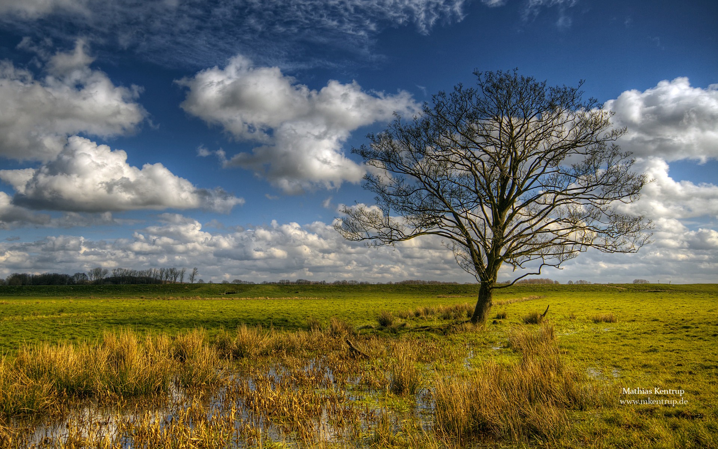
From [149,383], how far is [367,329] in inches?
516

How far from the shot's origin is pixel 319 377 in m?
9.38

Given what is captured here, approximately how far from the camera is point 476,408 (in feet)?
20.7

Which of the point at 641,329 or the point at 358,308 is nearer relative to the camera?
the point at 641,329

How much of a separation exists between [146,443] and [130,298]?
72047 millimetres

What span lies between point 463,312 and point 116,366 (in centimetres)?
2087

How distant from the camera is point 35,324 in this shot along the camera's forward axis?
23062mm

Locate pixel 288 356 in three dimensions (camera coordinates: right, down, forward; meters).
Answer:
(-2.51, 4.68, 12.38)

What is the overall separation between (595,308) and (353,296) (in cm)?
4618

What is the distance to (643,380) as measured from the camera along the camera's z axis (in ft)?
27.3

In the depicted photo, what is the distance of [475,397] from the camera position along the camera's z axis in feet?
21.5

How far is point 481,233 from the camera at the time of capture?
17828 mm

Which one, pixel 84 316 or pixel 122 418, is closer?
pixel 122 418

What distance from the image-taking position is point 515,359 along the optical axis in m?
11.2

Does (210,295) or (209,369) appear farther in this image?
(210,295)

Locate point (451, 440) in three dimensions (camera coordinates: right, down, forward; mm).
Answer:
(1491, 3479, 5621)

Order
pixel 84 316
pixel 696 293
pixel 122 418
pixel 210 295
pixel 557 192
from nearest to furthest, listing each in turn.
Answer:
pixel 122 418 < pixel 557 192 < pixel 84 316 < pixel 696 293 < pixel 210 295

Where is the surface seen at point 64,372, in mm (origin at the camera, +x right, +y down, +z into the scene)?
(-7011, 3526, 8297)

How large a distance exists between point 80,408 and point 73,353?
2.59 m

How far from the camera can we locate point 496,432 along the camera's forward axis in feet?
19.4

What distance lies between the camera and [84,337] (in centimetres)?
1728

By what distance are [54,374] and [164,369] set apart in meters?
2.33

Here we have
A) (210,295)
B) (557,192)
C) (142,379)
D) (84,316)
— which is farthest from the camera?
(210,295)
